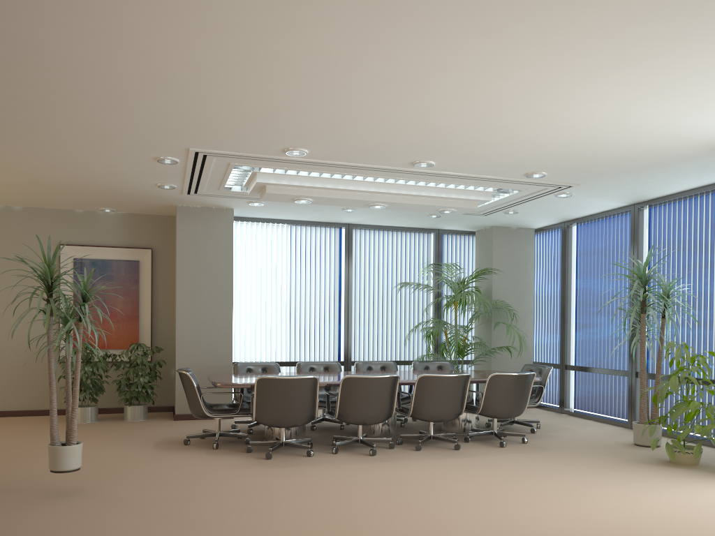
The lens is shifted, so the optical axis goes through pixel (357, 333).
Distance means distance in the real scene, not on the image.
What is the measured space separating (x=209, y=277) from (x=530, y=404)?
475 centimetres

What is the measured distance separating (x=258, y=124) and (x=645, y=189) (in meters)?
4.86

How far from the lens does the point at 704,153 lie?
5.89 metres

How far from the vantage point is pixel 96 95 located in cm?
453

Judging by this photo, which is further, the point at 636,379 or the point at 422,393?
the point at 636,379

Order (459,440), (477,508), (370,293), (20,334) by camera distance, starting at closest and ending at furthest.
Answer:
1. (477,508)
2. (459,440)
3. (20,334)
4. (370,293)

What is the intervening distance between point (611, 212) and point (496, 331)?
2593 mm

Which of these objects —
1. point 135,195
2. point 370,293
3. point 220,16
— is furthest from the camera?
point 370,293

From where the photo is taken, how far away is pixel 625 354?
28.4ft

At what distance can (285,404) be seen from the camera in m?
6.20

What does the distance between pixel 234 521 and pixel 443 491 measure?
1767 millimetres

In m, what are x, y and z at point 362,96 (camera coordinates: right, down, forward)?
(0.03, -1.74, 4.51)

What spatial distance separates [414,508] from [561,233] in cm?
685

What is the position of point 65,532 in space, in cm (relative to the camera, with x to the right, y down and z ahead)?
(-190, 129, 400)

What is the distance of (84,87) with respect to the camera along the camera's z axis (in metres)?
4.39

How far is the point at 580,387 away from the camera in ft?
31.4

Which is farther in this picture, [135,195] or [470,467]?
[135,195]

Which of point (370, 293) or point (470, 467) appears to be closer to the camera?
point (470, 467)

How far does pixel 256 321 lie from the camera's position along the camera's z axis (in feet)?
32.1

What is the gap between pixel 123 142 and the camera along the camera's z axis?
18.7ft

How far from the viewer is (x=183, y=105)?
473cm

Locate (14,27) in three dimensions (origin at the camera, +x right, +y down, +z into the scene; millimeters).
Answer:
(-1956, -1744, 3509)

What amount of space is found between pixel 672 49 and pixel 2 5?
380 centimetres
